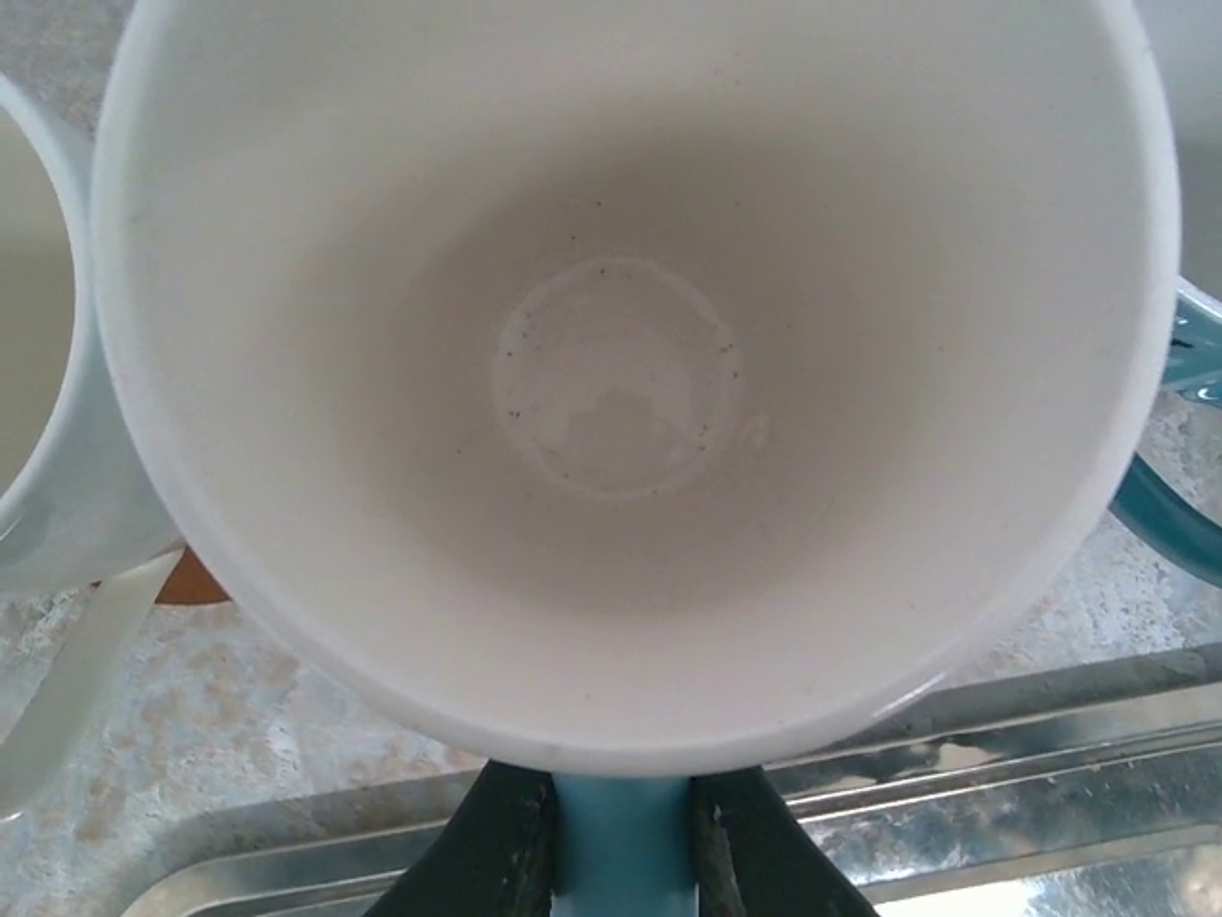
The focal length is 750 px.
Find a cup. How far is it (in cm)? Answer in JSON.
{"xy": [634, 377], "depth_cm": 14.0}
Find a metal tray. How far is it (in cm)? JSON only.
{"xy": [1058, 793], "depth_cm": 20.4}
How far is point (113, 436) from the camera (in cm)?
10.1
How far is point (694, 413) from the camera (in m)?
0.14
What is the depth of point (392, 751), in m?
0.20
